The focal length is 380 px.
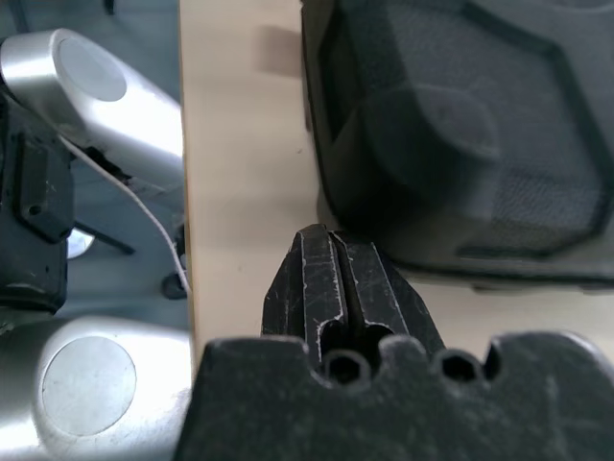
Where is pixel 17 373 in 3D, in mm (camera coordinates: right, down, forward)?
(-163, 85, 216)

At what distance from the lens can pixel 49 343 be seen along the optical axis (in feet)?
0.754

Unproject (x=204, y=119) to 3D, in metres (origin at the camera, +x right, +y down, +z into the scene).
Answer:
(-0.041, -0.044, 0.158)

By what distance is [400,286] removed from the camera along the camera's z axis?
7.4 cm

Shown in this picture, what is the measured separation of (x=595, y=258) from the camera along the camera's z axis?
0.121m

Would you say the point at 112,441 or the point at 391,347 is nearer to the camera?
the point at 391,347

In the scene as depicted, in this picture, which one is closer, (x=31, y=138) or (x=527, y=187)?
(x=527, y=187)

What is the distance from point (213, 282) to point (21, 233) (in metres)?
0.157

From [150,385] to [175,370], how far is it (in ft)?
0.079

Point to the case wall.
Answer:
[461, 133]

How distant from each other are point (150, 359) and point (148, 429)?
4.6 cm

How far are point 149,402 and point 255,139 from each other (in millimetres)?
207

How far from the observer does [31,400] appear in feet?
0.686

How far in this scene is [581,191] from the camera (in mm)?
108

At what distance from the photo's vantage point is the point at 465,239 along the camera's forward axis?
106 millimetres

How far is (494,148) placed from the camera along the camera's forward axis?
0.328ft

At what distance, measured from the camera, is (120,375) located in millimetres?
252

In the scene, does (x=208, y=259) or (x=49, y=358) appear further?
(x=49, y=358)
